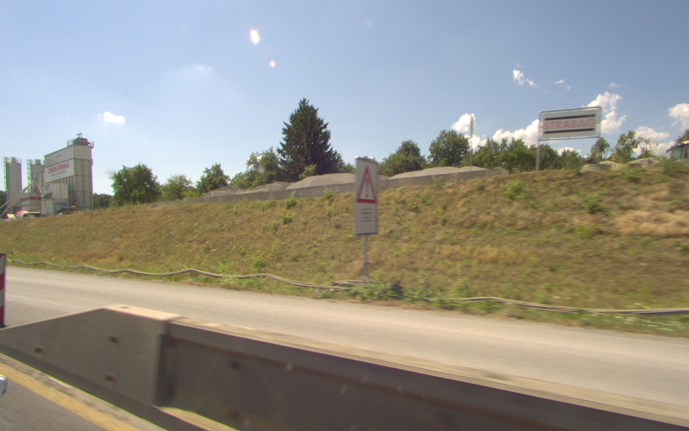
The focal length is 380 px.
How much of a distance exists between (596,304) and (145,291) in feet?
36.2

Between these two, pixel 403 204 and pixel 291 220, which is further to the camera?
pixel 291 220

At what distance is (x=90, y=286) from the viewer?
11.2 meters

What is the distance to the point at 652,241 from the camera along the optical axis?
33.6 ft

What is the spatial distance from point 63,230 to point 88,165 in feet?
187

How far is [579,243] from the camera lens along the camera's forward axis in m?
10.9

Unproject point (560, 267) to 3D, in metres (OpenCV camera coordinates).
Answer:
(5.80, 1.35, 10.18)

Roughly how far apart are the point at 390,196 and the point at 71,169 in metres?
82.5

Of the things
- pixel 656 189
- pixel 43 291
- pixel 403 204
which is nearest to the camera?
pixel 43 291

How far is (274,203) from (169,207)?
359 inches

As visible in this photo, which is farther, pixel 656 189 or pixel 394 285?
pixel 656 189

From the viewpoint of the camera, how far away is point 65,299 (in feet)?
29.1

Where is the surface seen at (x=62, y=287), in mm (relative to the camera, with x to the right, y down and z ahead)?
(-8144, 1991, 11002)

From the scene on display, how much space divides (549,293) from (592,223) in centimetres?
370

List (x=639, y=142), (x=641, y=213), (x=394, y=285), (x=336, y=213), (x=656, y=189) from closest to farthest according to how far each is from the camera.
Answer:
(x=394, y=285)
(x=641, y=213)
(x=656, y=189)
(x=336, y=213)
(x=639, y=142)

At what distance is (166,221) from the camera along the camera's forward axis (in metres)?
23.5

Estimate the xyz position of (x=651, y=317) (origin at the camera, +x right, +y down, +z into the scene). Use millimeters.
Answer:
(5247, 1673, 6461)

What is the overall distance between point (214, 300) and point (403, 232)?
7.67 metres

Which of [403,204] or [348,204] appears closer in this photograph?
[403,204]

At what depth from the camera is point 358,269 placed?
41.9 feet

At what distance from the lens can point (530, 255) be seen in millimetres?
10980

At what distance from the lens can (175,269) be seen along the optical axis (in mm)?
16556

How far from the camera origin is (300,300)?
9047 mm
